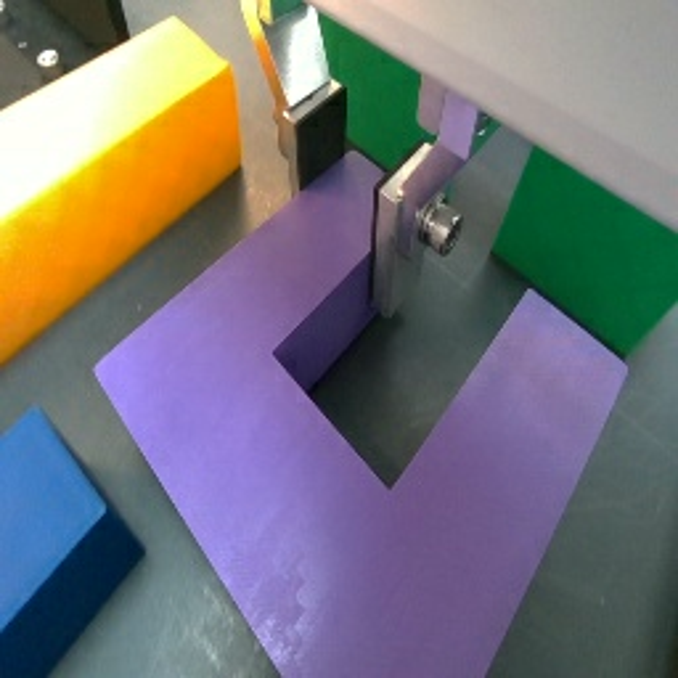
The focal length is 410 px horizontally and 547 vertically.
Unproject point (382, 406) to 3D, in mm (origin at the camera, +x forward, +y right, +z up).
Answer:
(141, 17, -17)

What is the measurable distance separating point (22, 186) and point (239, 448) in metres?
0.092

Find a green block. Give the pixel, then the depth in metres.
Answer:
(560, 213), 0.148 metres

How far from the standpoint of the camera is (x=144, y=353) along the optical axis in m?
0.118

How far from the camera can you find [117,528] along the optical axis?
0.326 feet

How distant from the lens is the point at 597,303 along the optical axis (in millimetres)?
154

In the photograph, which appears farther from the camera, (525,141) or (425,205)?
(525,141)

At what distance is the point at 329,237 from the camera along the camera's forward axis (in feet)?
0.467

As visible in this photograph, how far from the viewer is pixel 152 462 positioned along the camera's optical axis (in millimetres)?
103

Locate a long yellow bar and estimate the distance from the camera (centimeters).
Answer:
(117, 173), 14.1 centimeters

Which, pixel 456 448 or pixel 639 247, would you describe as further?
pixel 639 247

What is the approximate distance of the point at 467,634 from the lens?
8.7 cm

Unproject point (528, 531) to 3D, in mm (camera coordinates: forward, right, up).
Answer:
(98, 47, -34)

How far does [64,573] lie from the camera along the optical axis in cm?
9.0

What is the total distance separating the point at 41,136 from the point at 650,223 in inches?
7.77

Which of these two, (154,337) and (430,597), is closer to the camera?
(430,597)

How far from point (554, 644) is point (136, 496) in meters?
0.124

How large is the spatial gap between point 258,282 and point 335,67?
98mm

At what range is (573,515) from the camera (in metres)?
0.129
